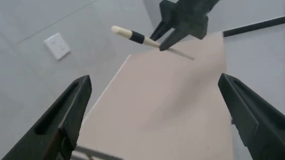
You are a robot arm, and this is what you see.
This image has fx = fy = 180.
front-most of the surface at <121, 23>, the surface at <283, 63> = The surface at <121, 23>.
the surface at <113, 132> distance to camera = 61.6 cm.
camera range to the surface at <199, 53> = 84.7 cm.
